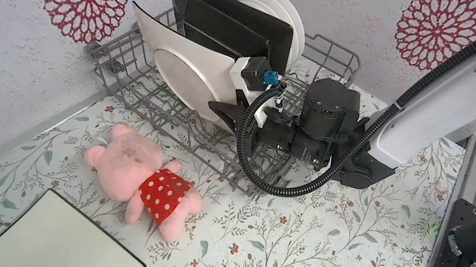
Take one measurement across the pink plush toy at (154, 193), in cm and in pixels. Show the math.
Real size: about 17.5 cm
Opposite edges: (108, 144), (184, 226)
Size in pixels = sqrt((184 - 108)^2 + (226 - 144)^2) = 112 px
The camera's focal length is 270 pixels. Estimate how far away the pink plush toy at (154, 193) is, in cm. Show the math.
Depth = focal length * real size / size in pixels = 270 * 17.5 / 112 = 42.2 cm
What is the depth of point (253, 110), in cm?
37.9
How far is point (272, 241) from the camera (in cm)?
47.6
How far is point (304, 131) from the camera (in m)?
0.383
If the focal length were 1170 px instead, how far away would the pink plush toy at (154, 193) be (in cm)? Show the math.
Depth = focal length * real size / size in pixels = 1170 * 17.5 / 112 = 182.8 cm
